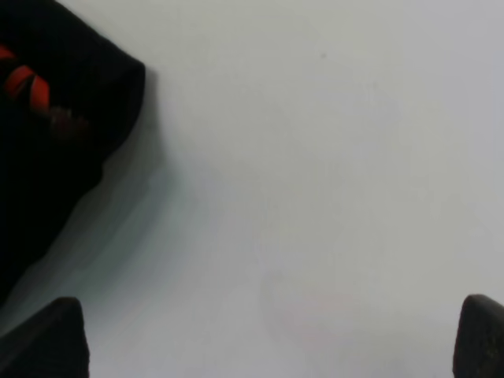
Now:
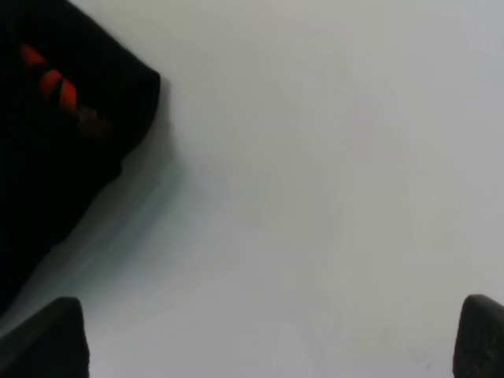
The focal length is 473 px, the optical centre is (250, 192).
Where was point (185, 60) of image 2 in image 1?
[173, 47]
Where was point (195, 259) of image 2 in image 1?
[191, 274]
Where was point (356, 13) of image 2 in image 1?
out of view
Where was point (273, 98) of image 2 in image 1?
[274, 88]
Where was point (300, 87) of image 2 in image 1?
[305, 75]
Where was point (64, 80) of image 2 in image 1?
[36, 77]
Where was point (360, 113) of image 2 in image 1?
[375, 104]
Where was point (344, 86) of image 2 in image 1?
[356, 72]
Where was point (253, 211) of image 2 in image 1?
[255, 218]
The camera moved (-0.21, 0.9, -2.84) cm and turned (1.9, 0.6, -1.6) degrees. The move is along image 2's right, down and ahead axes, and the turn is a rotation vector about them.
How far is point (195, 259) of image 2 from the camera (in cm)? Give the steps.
Same point in image 1: (191, 274)
Lens distortion: small
Without the rotation = (191, 274) rotated by (-1.9, -0.6, 1.6) degrees = (183, 289)
Disparity in y = 289 - 259 = 30 px
Pixels from centre = 289 - 192 = 97 px
Depth = (focal length * move down - pixels from centre * move ahead) / disparity = (473 * 0.9 - 97 * (-2.84)) / 30 = (425.7 - (-275.48)) / 30 = 701.18 / 30 = 23.4 cm
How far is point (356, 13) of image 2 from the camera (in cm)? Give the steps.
Same point in image 1: out of view, so can't triangulate
Depth by eye ≈ 23.2 cm
